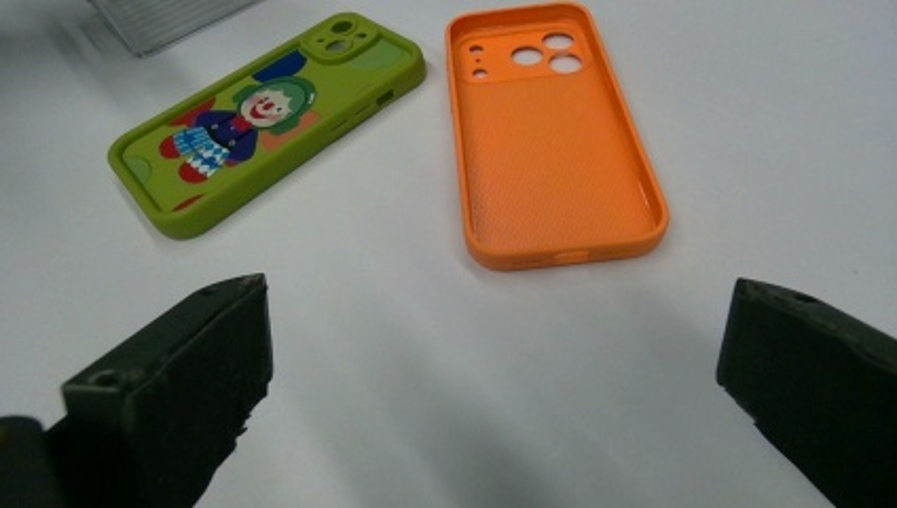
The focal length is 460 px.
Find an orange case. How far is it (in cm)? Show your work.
Location: (561, 195)
Edge pixels: (457, 145), (633, 125)
Apparent span = √((633 - 457)² + (145 - 125)²) = 177 px
True span ≈ 7.6 cm
Depth = focal length × true span / apparent span = 460 × 7.6 / 177 = 19.8 cm
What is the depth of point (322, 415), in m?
0.150
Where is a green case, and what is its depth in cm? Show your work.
Location: (199, 159)
Edge pixels: (137, 201), (391, 32)
Apparent span = √((391 - 137)² + (201 - 32)²) = 305 px
True span ≈ 14.9 cm
Depth = focal length × true span / apparent span = 460 × 14.9 / 305 = 22.5 cm
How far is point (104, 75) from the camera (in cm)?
27.8
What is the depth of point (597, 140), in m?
0.200
